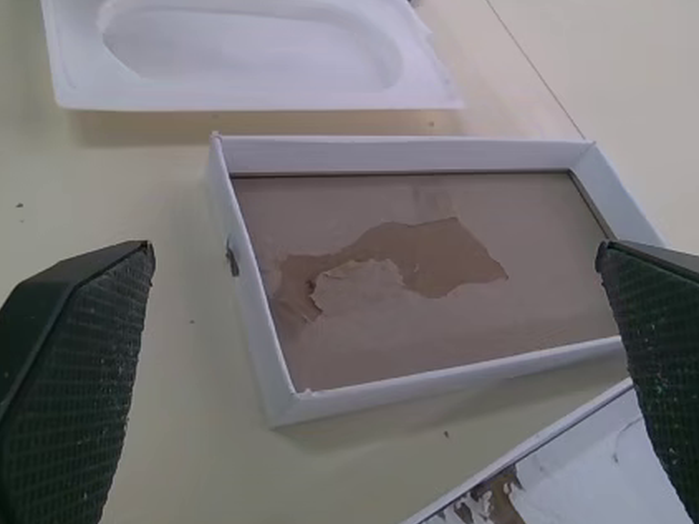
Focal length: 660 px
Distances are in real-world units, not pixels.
est. distance the point at (178, 228) to the point at (661, 368): 17 centimeters
est. distance the point at (446, 466) to the point at (28, 496): 16 centimeters
est. distance the point at (30, 481) to the point at (327, 463): 14 centimeters
